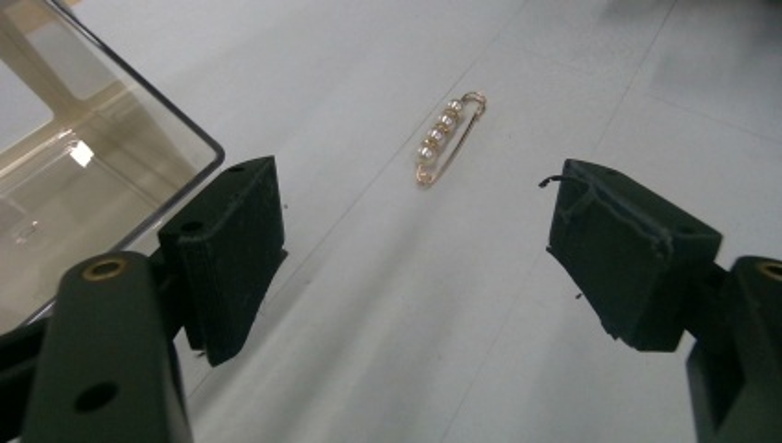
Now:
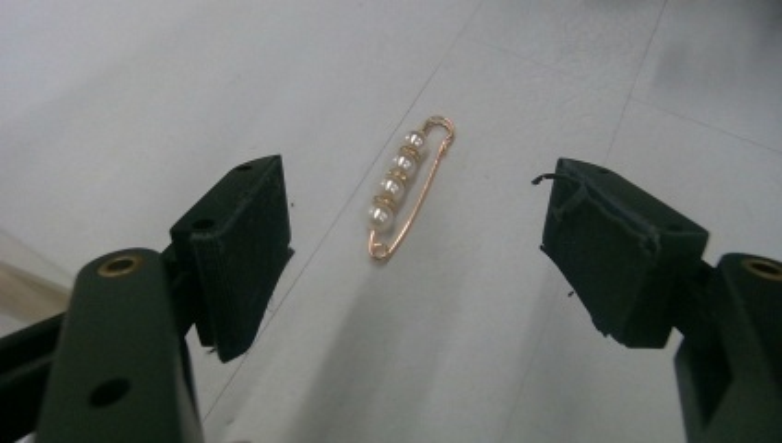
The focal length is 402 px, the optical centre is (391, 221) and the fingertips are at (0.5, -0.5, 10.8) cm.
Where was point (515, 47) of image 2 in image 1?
[538, 49]
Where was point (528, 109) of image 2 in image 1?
[545, 93]
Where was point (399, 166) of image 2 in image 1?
[442, 122]
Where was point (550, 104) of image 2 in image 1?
[563, 90]
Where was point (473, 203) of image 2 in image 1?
[498, 152]
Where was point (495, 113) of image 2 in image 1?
[518, 94]
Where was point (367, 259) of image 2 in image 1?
[416, 183]
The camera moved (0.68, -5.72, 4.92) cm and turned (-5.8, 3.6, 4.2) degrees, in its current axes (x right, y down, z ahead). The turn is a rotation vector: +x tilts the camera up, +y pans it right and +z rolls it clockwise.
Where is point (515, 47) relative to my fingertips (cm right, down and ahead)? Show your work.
Match in image 1: (538, 49)
Lens distortion: small
Corrected for the turn = (538, 49) rotated by (5.8, -3.6, -4.2) degrees = (502, -7)
Disparity in y = -7 − 47 = -54 px
Pixels from centre = -7 − 221 = -228 px
Depth = (focal length × move down − pixels from centre × move ahead) ÷ disparity = (402 × (-5.72) − (-228) × 4.92) ÷ (-54) = (-2299.44 − (-1121.76)) ÷ (-54) = -1177.68 ÷ (-54) = 21.8 cm
Right of the camera = (x − centre x) × depth ÷ focal length = (515 − 391) × 21.8 ÷ 402 = 6.7 cm
Down from the camera = (y − centre y) × depth ÷ focal length = (47 − 221) × 21.8 ÷ 402 = -9.4 cm
From the fingertips = (right, down, depth) − fingertips = (6.7, -9.4, 21.8) − (0.5, -0.5, 10.8) = (6.2, -8.9, 11.0) cm
Is that point where the fingertips would close? no
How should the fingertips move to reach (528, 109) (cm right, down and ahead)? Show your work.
Match in image 1: (545, 93)
Lens distortion: small
Corrected for the turn = (545, 93) rotated by (5.8, -3.6, -4.2) degrees = (511, 39)
Disparity in y = 39 − 109 = -70 px
Pixels from centre = 39 − 221 = -182 px
Depth = (focal length × move down − pixels from centre × move ahead) ÷ disparity = (402 × (-5.72) − (-182) × 4.92) ÷ (-70) = (-2299.44 − (-895.44)) ÷ (-70) = -1404 ÷ (-70) = 20.1 cm
Right of the camera = (x − centre x) × depth ÷ focal length = (528 − 391) × 20.1 ÷ 402 = 6.9 cm
Down from the camera = (y − centre y) × depth ÷ focal length = (109 − 221) × 20.1 ÷ 402 = -5.6 cm
From the fingertips = (right, down, depth) − fingertips = (6.9, -5.6, 20.1) − (0.5, -0.5, 10.8) = (6.4, -5.1, 9.3) cm
Is that point where the fingertips would close? no
